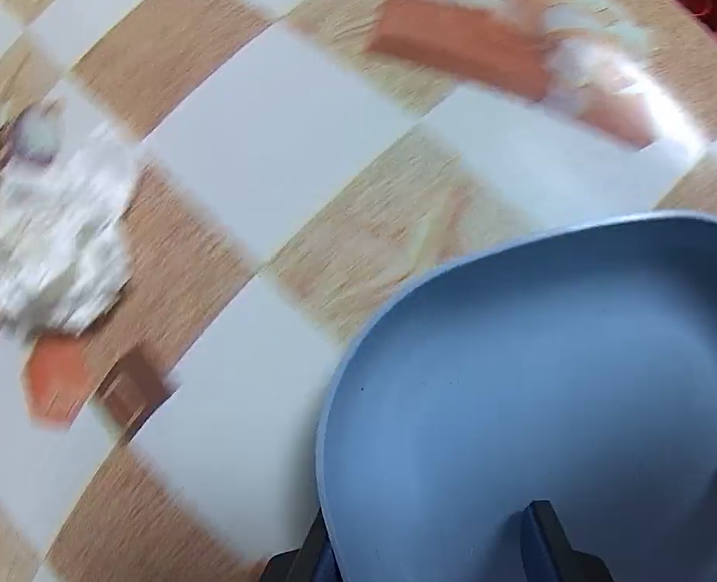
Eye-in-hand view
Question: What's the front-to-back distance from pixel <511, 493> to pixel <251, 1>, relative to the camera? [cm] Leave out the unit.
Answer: 2.2

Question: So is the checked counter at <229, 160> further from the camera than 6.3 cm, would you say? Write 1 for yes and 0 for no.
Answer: 1

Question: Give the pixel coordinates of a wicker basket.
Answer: Wicker basket not visible

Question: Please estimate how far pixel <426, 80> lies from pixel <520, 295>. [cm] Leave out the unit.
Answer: 5.7

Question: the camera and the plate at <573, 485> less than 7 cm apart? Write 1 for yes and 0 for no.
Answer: 0

